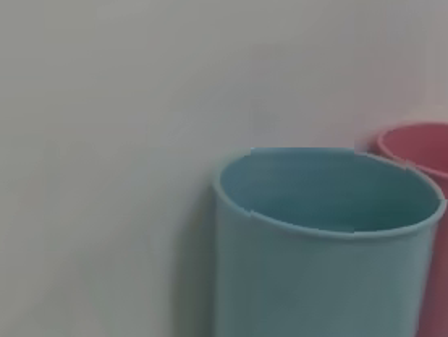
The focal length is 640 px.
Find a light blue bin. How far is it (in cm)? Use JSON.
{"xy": [317, 326], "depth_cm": 41.2}
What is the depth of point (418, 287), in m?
0.433
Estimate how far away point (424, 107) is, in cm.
61.5
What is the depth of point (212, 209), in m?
0.507
